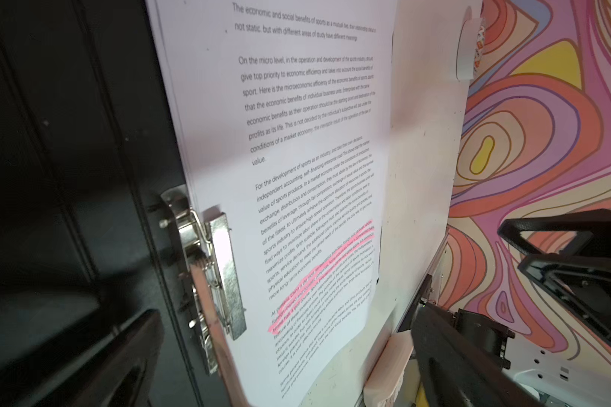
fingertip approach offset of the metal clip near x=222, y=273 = 3 centimeters
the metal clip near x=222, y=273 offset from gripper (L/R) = 3 centimeters to the left
